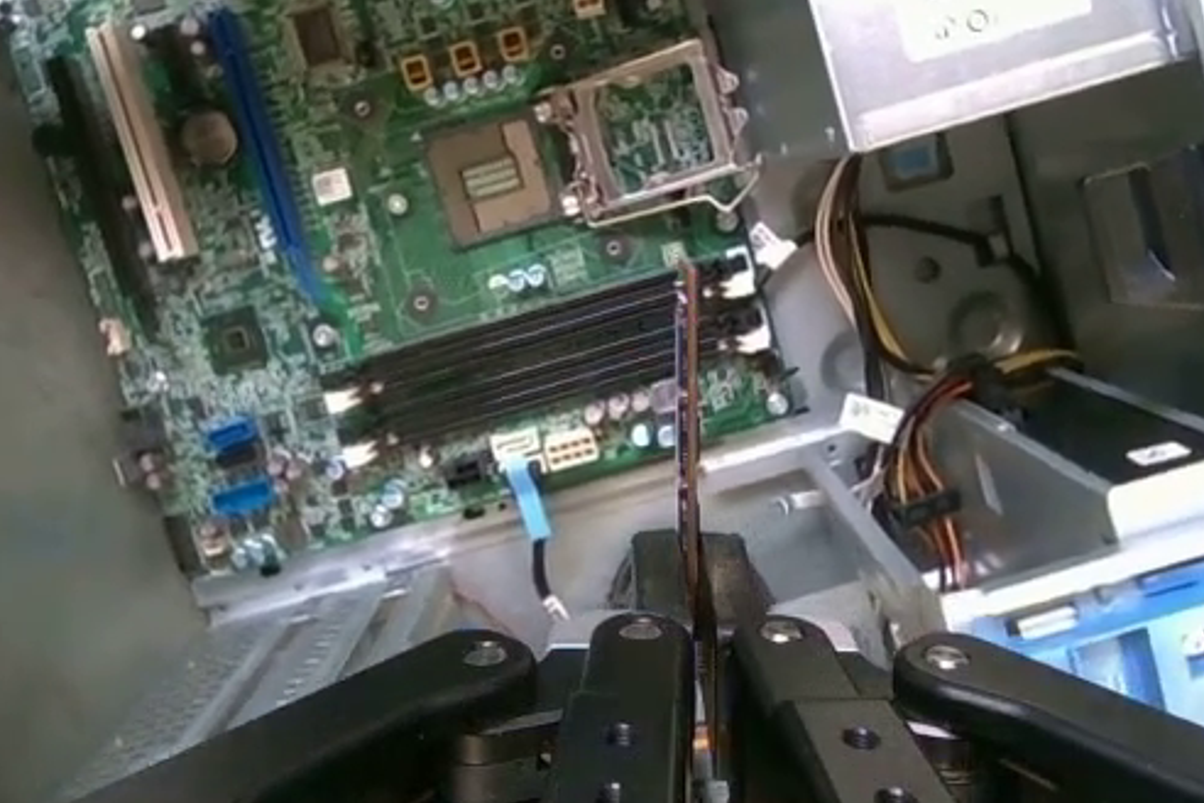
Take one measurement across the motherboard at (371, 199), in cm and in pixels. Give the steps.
Actual span ≈ 24.9 cm
Edge pixels: (86, 278), (733, 101)
Apparent span = √((733 - 86)² + (278 - 101)²) = 671 px
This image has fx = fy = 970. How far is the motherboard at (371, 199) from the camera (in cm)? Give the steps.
Distance from the camera = focal length × actual span / apparent span = 970 × 24.9 / 671 = 36.0 cm
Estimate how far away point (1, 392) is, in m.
0.304
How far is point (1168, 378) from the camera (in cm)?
28.1
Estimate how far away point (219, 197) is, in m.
0.360
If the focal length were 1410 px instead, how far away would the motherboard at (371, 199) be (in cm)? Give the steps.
Distance from the camera = focal length × actual span / apparent span = 1410 × 24.9 / 671 = 52.3 cm
